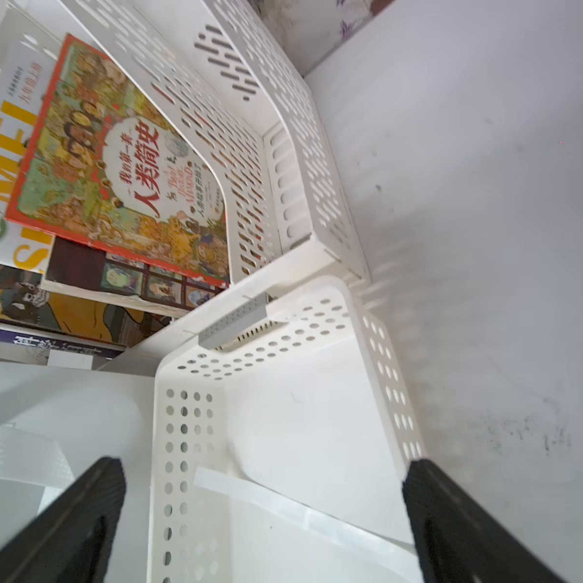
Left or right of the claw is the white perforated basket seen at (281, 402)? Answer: Right
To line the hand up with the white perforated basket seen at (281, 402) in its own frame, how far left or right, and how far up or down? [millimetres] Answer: Right by 21 millimeters, down by 136 millimeters
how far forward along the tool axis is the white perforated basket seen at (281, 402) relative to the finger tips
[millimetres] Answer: ~168 millimeters
